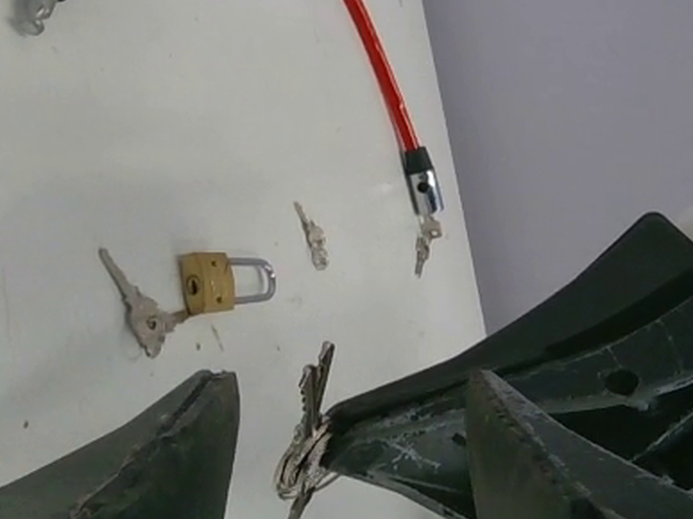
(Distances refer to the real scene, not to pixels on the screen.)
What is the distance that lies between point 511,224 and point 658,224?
60.6 cm

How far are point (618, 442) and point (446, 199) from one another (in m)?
0.562

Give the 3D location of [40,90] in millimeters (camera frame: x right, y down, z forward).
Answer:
(-122, -67, 282)

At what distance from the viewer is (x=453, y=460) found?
7.49 inches

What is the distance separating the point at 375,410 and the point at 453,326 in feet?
1.747

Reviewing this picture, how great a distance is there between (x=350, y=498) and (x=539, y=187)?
1.531ft

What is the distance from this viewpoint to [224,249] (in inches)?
14.78

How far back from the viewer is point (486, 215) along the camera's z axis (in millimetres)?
818

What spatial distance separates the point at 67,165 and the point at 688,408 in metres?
0.243

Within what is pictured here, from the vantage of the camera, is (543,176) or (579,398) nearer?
(579,398)

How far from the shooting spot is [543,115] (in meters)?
0.780

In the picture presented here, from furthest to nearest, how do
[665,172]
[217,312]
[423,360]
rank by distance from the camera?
[665,172] > [423,360] > [217,312]

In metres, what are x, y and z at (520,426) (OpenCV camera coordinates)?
(0.027, 0.026, 0.107)

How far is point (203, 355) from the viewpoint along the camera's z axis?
1.130ft

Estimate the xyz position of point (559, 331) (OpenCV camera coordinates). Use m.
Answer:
(0.061, 0.021, 0.198)

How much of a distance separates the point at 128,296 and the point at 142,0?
149 millimetres

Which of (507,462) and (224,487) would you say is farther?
(224,487)

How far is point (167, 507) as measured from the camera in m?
0.098

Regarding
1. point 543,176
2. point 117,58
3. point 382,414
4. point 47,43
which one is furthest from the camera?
point 543,176

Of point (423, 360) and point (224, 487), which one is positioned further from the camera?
point (423, 360)

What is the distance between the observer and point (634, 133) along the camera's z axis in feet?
2.445

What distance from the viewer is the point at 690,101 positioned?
2.366 ft

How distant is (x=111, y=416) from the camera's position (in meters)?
0.285
